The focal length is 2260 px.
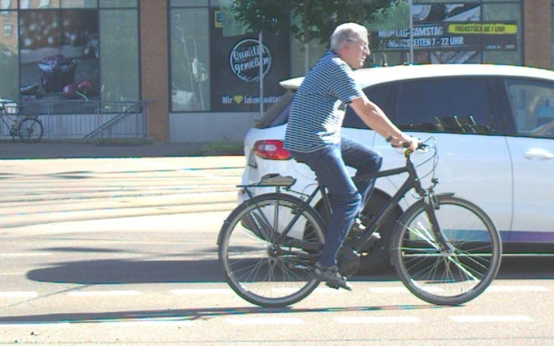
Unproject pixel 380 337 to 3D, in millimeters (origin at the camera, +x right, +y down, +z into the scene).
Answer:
(591, 945, 13051)

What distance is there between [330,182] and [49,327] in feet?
7.13

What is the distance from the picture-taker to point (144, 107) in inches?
2502

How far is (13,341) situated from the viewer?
1285 cm

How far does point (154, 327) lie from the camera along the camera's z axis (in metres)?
13.4

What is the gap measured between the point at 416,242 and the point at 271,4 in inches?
1594

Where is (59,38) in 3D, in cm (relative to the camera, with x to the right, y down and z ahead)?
(-611, -375, 6353)

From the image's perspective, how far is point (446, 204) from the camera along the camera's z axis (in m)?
14.5

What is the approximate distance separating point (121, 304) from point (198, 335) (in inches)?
68.8

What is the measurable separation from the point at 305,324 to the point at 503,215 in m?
3.33

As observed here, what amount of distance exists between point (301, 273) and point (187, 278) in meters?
2.24

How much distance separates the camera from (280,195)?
1442cm

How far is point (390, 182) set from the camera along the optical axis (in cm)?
1441

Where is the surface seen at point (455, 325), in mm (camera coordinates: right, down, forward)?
(1074, 906, 13589)

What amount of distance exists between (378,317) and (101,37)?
50.1 m

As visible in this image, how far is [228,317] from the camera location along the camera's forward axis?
13.9 m

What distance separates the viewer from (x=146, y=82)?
63.6m

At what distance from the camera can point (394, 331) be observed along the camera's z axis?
43.5 feet
